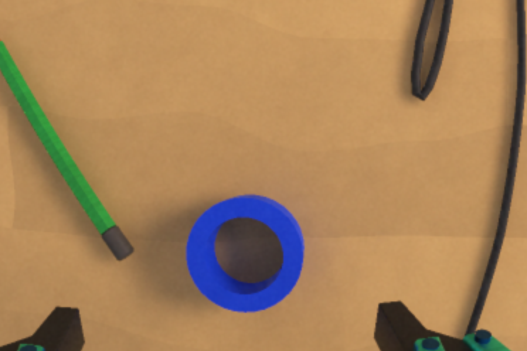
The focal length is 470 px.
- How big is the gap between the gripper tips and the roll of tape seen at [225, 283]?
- Approximately 6.6 cm.
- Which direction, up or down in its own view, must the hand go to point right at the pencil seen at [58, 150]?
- Up.
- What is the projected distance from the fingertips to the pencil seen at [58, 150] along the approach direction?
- Approximately 9.6 cm.
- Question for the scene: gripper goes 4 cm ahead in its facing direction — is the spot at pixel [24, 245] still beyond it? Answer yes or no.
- Yes.
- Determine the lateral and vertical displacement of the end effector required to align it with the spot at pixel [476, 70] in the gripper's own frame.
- 11.2 cm to the right; 7.0 cm up.
